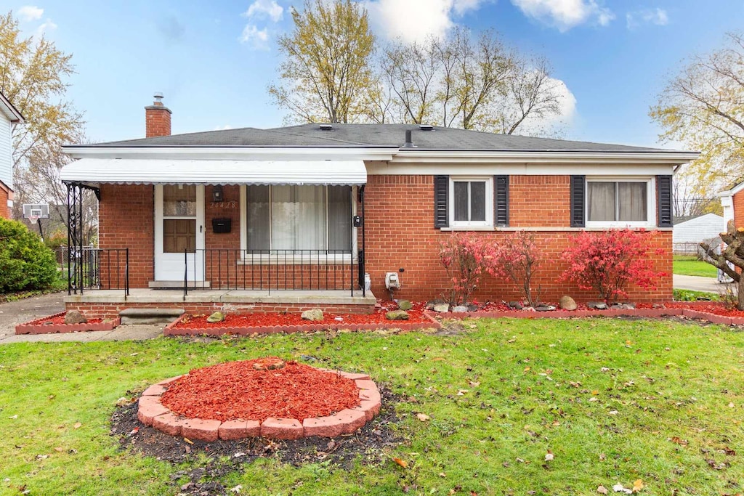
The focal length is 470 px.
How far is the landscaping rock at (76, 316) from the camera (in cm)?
788.3
